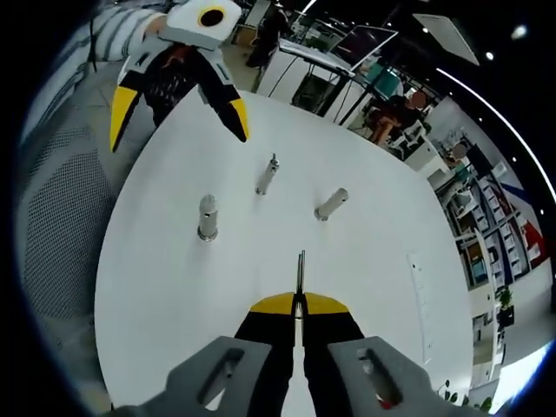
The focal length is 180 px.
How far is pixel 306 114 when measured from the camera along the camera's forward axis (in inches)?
19.92

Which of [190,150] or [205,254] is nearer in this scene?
[205,254]

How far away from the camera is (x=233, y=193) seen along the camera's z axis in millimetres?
257

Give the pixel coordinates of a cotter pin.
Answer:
[300,270]

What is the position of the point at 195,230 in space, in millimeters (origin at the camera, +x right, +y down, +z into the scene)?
(-116, 22, 205)

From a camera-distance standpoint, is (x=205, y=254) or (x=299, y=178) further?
(x=299, y=178)

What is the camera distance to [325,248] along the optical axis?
0.28 metres

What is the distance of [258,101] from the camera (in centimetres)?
43.5

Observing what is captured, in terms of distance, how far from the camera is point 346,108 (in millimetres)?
1780

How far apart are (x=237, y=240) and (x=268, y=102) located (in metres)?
0.41

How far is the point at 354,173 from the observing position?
437 millimetres

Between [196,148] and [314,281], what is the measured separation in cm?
28.1

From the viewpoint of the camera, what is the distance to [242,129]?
0.562ft

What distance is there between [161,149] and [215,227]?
0.18 m

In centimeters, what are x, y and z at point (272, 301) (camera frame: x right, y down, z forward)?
(-1.0, 5.1, 9.7)

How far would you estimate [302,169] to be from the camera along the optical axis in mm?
350

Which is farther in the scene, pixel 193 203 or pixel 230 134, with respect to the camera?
pixel 230 134

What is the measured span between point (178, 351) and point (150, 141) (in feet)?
1.04
